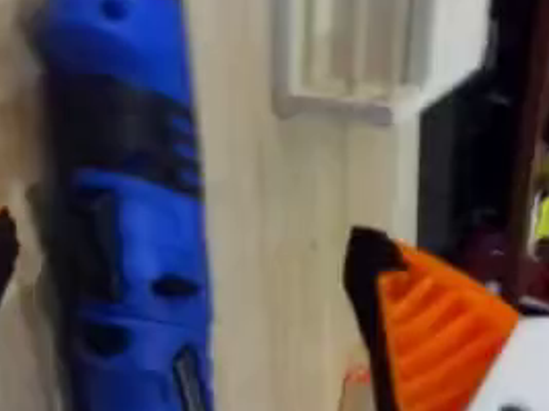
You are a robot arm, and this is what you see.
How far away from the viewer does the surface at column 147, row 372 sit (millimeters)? 217 millimeters.
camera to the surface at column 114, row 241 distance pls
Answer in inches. 8.1 inches.
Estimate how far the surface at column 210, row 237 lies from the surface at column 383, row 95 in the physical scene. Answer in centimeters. 8.8 centimeters.
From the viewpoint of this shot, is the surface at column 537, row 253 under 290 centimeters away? Yes.
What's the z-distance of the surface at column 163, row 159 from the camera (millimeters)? 205 millimeters.
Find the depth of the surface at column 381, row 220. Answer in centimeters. 45.7 centimeters.
